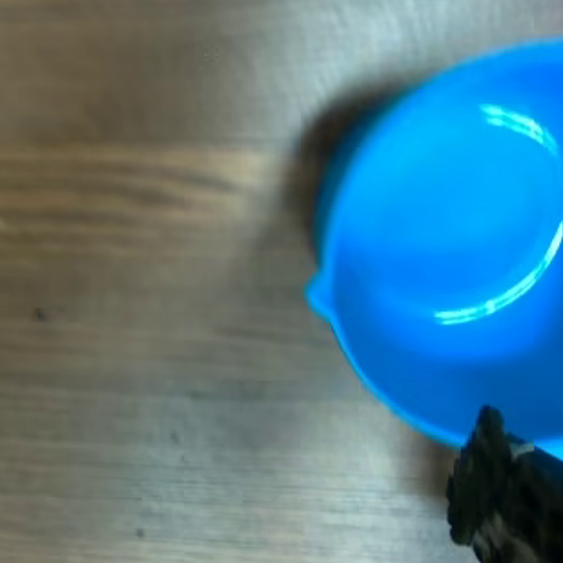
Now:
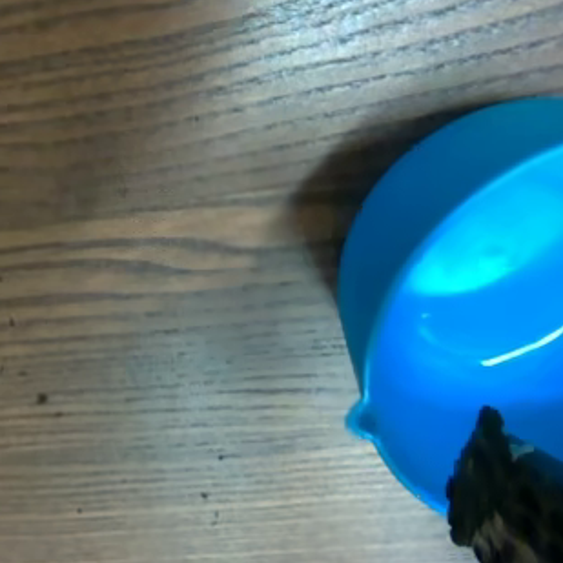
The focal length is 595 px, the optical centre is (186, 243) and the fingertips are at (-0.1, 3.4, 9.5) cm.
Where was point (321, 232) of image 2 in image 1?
[305, 179]
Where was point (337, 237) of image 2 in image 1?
[317, 186]
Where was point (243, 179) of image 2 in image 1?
[243, 121]
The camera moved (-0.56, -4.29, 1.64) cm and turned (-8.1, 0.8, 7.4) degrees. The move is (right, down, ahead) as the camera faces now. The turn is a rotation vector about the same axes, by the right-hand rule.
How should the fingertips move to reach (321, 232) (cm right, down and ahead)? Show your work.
In image 1: (305, 179)
Lens distortion: small
With the camera's turn undone = (305, 179) rotated by (8.1, -0.8, -7.4) degrees = (285, 78)
Disparity in y = 78 - 232 = -154 px
Pixels from centre = 78 - 243 = -165 px
Depth = (focal length × move down - pixels from centre × move ahead) / disparity = (595 × (-4.29) - (-165) × 1.64) / (-154) = (-2552.55 - (-270.6)) / (-154) = -2281.95 / (-154) = 14.8 cm
Right of the camera = (x - centre x) × depth / focal length = (321 - 186) × 14.8 / 595 = 3.4 cm
Down from the camera = (y - centre y) × depth / focal length = (232 - 243) × 14.8 / 595 = -0.3 cm
From the fingertips = (right, down, depth) - fingertips = (3.4, -0.3, 14.8) - (-0.1, 3.4, 9.5) = (3.5, -3.7, 5.3) cm
Between the fingers? no
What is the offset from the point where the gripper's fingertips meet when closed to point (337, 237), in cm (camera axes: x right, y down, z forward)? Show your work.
In image 1: (317, 186)
Lens distortion: small
With the camera's turn undone = (317, 186) rotated by (8.1, -0.8, -7.4) degrees = (297, 83)
Disparity in y = 83 - 237 = -154 px
Pixels from centre = 83 - 243 = -160 px
Depth = (focal length × move down - pixels from centre × move ahead) / disparity = (595 × (-4.29) - (-160) × 1.64) / (-154) = (-2552.55 - (-262.4)) / (-154) = -2290.15 / (-154) = 14.9 cm
Right of the camera = (x - centre x) × depth / focal length = (337 - 186) × 14.9 / 595 = 3.8 cm
Down from the camera = (y - centre y) × depth / focal length = (237 - 243) × 14.9 / 595 = -0.2 cm
From the fingertips = (right, down, depth) - fingertips = (3.8, -0.2, 14.9) - (-0.1, 3.4, 9.5) = (3.9, -3.6, 5.4) cm
Between the fingers? no
